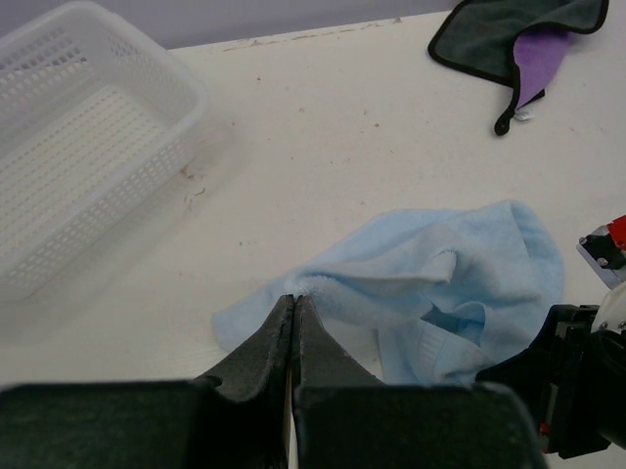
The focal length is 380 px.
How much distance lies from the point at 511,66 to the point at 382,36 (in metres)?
0.198

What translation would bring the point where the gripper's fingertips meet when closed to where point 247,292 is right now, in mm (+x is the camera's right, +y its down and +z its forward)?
(-73, 38, 286)

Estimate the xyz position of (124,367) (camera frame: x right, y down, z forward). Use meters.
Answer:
(-0.207, 0.139, 0.402)

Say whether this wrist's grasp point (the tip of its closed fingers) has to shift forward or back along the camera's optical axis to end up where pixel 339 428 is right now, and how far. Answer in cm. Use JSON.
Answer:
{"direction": "back", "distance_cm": 11.7}

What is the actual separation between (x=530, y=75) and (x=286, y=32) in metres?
0.377

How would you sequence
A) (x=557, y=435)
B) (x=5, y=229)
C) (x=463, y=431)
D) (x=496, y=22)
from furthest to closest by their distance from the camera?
(x=496, y=22) → (x=5, y=229) → (x=557, y=435) → (x=463, y=431)

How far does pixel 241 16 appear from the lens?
1.892 ft

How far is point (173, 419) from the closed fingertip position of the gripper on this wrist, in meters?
0.117

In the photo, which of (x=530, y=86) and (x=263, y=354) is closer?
(x=263, y=354)

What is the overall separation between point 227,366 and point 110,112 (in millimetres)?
565

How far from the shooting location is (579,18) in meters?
0.559

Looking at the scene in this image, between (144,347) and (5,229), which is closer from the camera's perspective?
(144,347)

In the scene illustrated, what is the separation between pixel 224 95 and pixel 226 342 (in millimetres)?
352

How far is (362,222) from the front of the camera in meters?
0.469

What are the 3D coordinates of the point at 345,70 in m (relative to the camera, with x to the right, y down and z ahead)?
(0.040, -0.250, 0.567)

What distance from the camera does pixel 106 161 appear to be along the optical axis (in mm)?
500

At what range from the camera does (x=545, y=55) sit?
22.12 inches

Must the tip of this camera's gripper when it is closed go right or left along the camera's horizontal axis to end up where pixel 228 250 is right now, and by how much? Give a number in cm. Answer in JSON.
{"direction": "left", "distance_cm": 10.0}

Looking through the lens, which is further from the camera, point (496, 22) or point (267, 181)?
point (496, 22)

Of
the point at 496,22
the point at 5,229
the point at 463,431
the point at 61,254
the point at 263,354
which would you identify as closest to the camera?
the point at 463,431

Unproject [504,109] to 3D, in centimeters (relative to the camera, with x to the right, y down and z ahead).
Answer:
(26.3, -18.2, 53.8)

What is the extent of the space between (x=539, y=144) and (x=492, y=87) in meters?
0.111

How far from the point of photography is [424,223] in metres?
0.449

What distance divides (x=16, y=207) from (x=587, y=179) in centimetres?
73.3

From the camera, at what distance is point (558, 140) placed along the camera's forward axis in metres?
0.518

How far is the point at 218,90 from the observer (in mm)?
553

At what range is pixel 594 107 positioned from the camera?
1.773 ft
